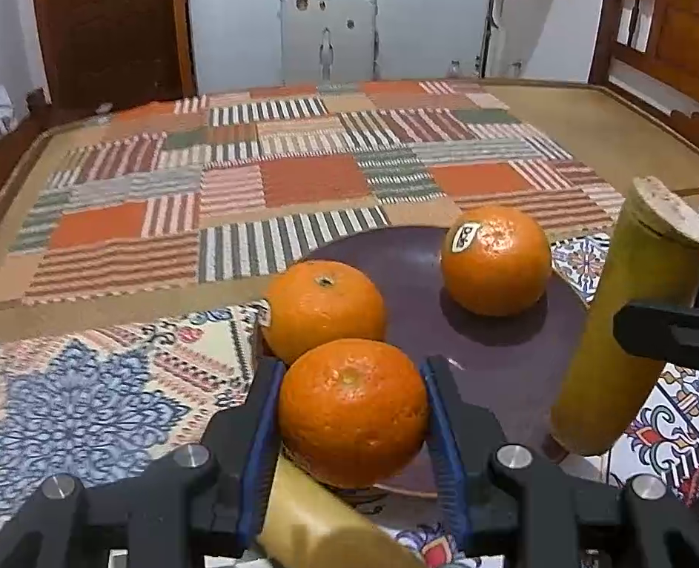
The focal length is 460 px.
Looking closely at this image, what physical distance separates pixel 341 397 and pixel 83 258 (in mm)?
671

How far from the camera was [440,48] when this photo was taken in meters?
1.99

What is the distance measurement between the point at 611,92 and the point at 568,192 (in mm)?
926

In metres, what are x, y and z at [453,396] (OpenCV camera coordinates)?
(0.023, 0.026, 0.099)

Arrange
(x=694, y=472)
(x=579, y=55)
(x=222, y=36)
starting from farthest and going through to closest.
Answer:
(x=222, y=36) → (x=579, y=55) → (x=694, y=472)

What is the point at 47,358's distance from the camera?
251 millimetres

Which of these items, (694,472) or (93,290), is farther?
(93,290)

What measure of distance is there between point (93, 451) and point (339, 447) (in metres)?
0.18

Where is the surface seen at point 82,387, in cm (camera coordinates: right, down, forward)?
(-16.2, 6.5, 23.8)

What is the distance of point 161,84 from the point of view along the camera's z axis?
7.435 feet

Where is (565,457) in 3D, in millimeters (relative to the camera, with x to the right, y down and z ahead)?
(104, 86, 193)

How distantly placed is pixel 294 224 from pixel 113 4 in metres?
2.21

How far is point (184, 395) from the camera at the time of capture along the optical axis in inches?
9.40

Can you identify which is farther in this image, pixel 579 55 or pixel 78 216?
pixel 579 55

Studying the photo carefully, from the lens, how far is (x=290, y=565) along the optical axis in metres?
0.15

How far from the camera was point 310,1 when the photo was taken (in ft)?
4.66

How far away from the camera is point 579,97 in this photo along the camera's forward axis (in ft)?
4.23

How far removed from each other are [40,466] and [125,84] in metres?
2.61

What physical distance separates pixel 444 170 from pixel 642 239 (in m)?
0.74

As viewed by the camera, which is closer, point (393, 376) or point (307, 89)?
point (393, 376)

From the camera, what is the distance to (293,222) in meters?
0.69

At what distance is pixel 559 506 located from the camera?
0.210 ft

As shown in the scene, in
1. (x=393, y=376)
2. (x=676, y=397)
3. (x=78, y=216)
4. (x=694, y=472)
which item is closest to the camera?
(x=393, y=376)
